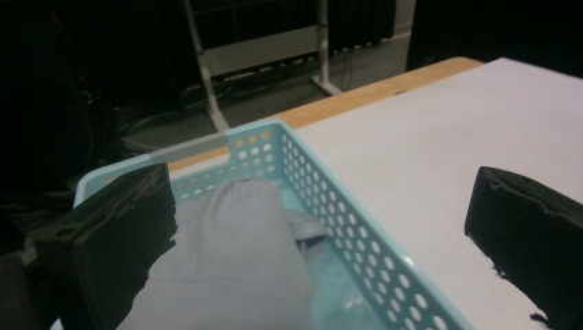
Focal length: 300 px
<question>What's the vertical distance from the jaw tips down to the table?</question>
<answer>around 18 cm</answer>
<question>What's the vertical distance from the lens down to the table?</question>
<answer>around 26 cm</answer>
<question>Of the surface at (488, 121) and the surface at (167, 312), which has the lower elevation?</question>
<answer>the surface at (488, 121)</answer>
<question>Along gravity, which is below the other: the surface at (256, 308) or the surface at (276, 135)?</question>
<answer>the surface at (276, 135)</answer>
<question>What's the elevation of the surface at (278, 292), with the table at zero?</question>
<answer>around 9 cm</answer>
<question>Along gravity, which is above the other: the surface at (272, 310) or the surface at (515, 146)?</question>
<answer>the surface at (272, 310)</answer>
